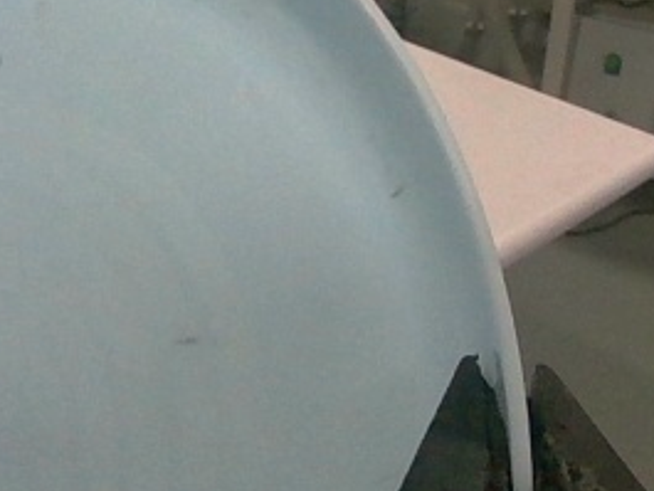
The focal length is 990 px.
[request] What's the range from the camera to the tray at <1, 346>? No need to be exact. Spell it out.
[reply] Five inches.
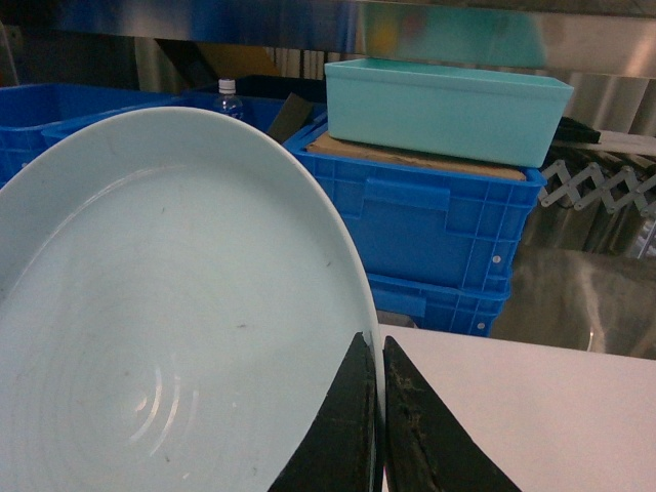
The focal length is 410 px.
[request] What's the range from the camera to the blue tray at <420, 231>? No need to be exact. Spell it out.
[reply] Twenty-one inches.
